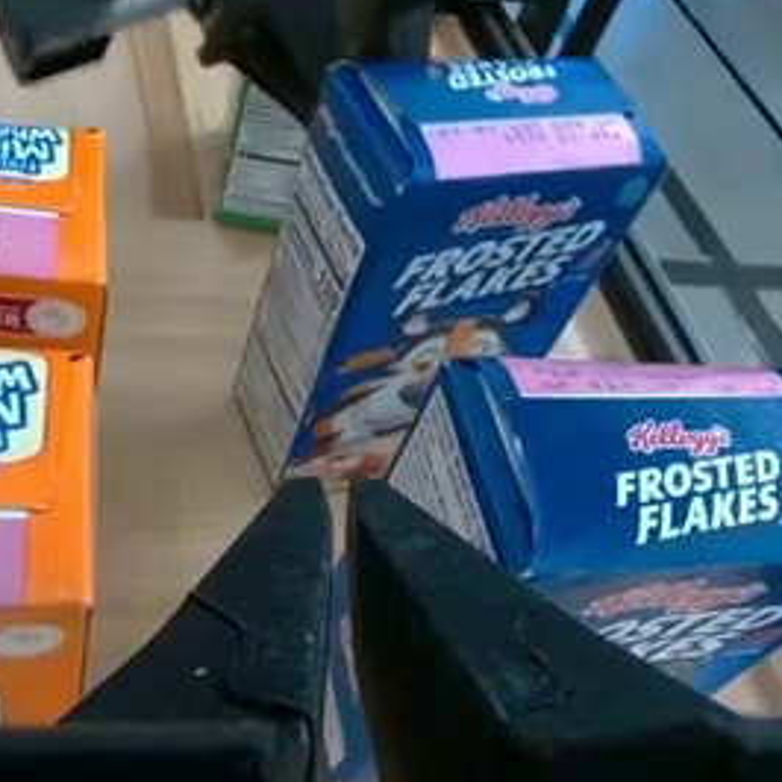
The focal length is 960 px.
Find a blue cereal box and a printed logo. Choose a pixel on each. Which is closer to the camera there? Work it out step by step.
Blue cereal box: at (483, 163), depth ≈ 19.8 cm
Printed logo: at (7, 151), depth ≈ 16.6 cm
Depths: 16.6 < 19.8
Closer: printed logo
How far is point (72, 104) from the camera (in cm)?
45.8
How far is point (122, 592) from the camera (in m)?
0.253
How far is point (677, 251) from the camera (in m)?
1.792
